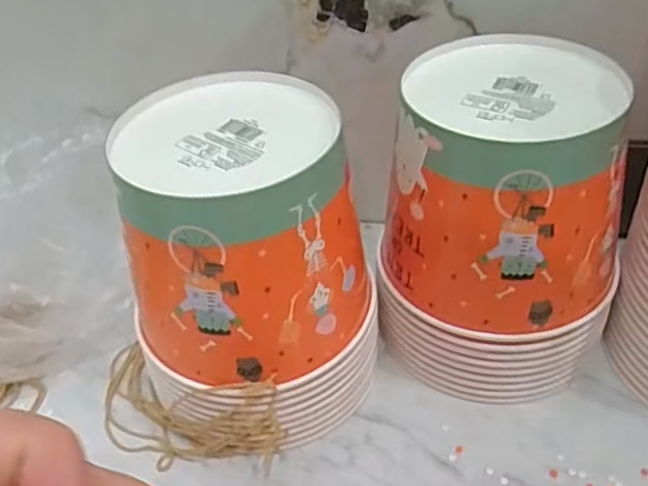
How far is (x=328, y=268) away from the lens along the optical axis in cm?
37.8

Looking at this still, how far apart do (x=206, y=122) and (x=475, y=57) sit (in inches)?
6.91

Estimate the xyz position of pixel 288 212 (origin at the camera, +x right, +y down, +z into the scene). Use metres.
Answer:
(-0.018, -0.016, 0.342)

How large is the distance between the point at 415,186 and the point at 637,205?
6.16 inches

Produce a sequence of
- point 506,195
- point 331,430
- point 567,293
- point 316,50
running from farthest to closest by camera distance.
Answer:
point 316,50 > point 331,430 > point 567,293 > point 506,195

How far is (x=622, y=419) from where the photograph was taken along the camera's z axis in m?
0.44

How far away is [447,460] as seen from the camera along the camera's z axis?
427 mm

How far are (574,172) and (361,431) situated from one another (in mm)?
219

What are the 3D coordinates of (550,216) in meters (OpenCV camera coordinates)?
(0.125, -0.015, 0.367)

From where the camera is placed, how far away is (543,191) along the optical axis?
1.171ft

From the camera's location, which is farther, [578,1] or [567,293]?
[578,1]

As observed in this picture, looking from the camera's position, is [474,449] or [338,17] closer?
[474,449]

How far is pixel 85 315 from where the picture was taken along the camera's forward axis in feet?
1.65

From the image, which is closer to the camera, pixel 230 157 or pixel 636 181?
pixel 230 157

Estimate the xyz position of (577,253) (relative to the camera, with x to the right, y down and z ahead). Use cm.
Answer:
(14.8, 0.6, 38.8)

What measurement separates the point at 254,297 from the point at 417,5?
252 millimetres

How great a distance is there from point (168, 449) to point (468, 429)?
0.20 metres

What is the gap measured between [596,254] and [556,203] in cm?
5.7

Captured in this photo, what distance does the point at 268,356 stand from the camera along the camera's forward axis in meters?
0.39

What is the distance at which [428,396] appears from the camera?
46.4 cm

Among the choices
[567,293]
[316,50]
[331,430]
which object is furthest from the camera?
[316,50]

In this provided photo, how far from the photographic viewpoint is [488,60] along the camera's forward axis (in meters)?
0.42

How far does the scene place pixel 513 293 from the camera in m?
0.40
